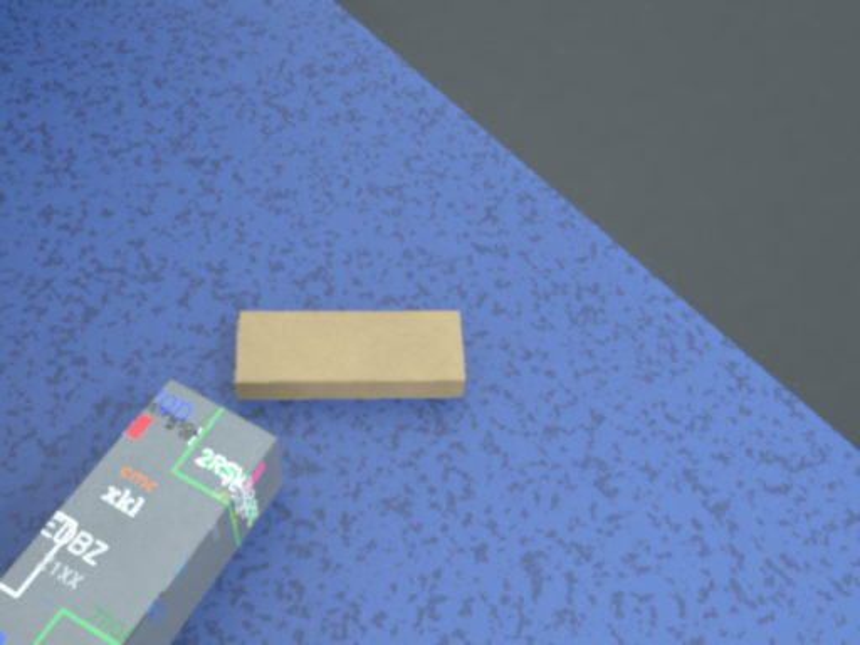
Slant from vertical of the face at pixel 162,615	0°
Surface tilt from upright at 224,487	89°
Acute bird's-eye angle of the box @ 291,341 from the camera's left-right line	3°
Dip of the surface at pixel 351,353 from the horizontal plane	0°
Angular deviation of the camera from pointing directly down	34°
